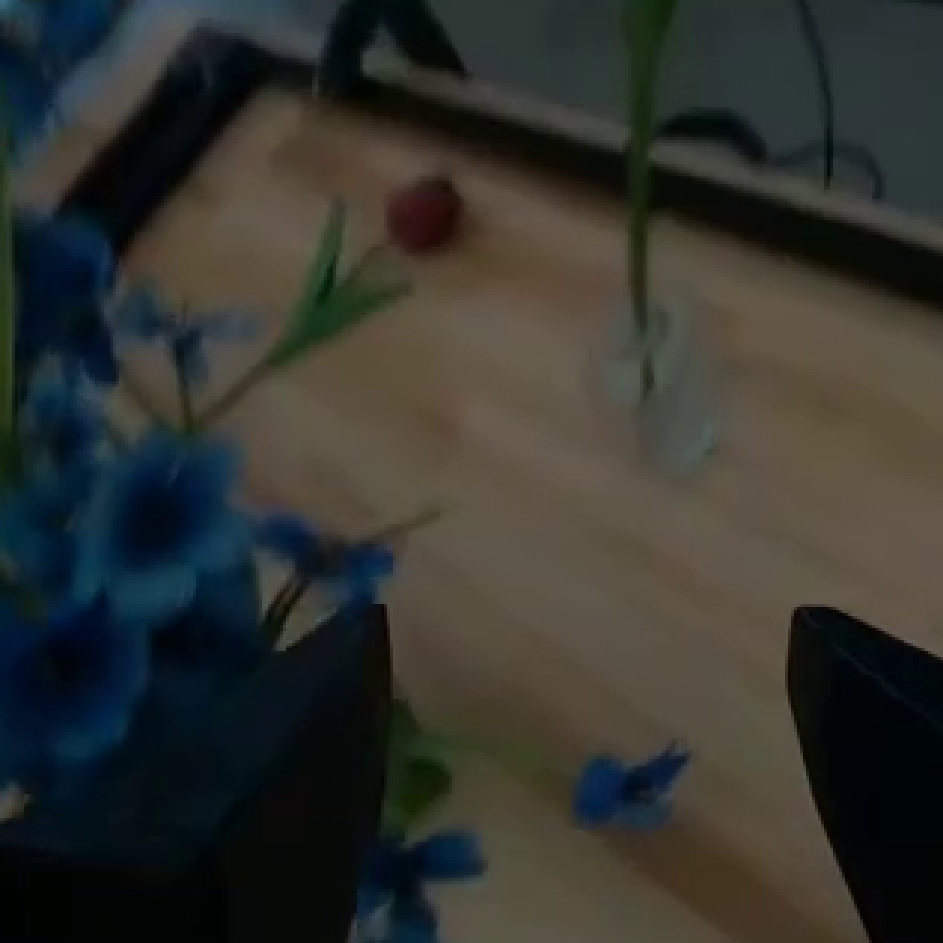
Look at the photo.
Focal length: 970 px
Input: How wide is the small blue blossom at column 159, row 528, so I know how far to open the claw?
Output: approximately 2.8 cm
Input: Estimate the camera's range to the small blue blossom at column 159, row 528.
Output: approximately 17.7 cm
